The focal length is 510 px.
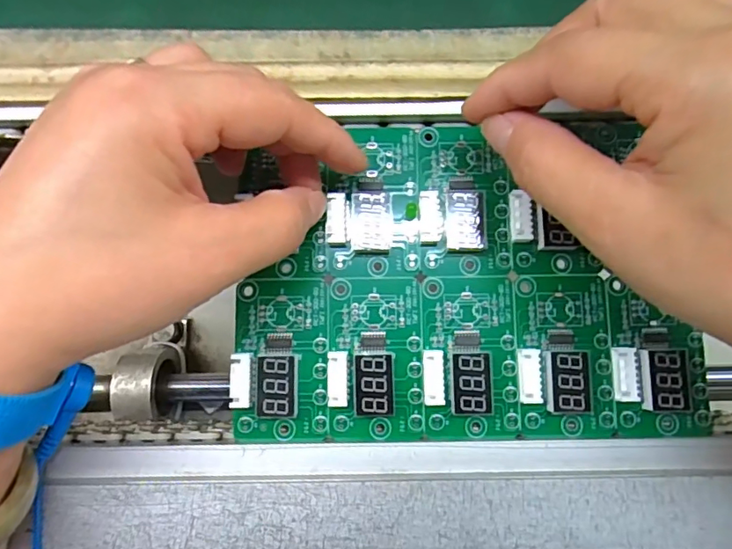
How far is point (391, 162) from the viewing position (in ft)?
0.689

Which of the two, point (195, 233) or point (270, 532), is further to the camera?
point (270, 532)

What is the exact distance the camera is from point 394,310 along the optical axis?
0.661ft

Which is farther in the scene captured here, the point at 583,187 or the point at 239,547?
the point at 239,547

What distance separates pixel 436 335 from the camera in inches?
7.86

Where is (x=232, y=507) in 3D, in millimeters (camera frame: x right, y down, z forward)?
(-47, 82, 182)

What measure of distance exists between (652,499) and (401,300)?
114 millimetres

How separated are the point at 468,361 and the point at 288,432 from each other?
0.074 m

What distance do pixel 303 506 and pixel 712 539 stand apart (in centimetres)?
14.4

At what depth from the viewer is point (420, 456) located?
189 mm

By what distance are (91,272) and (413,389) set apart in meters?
0.119

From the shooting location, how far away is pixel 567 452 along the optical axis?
187 millimetres

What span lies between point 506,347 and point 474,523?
65 millimetres

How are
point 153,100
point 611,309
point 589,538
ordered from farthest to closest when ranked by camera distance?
point 611,309, point 589,538, point 153,100

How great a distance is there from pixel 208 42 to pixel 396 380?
151 millimetres

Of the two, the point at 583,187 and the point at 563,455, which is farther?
the point at 563,455

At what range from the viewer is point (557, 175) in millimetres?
151

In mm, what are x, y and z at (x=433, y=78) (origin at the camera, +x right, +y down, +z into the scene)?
(27, -77, 201)

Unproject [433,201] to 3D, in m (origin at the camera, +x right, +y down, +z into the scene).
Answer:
(0.027, -0.029, 0.201)

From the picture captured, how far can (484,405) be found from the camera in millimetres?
189

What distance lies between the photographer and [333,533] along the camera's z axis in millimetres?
180

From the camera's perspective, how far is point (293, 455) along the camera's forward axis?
0.190 meters

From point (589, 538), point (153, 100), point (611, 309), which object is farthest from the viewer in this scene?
point (611, 309)
